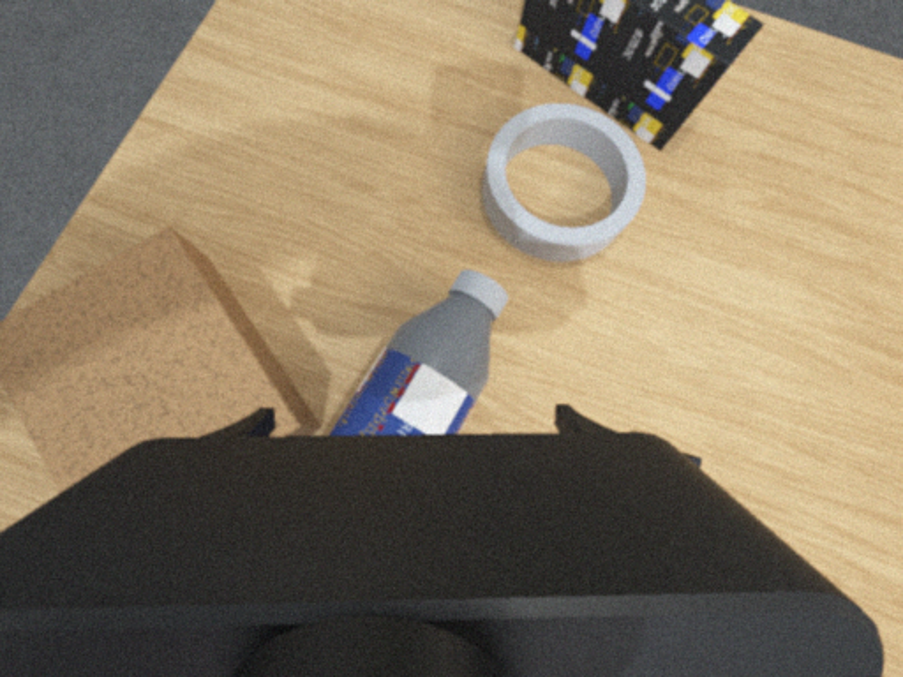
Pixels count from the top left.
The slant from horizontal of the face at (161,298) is 0°.
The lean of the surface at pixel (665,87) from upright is 0°.
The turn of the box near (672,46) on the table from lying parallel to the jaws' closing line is 41°.
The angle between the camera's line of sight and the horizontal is 76°.
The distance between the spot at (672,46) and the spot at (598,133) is 5 cm.
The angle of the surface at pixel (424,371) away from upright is 87°.
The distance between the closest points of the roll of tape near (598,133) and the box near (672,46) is 3 cm.
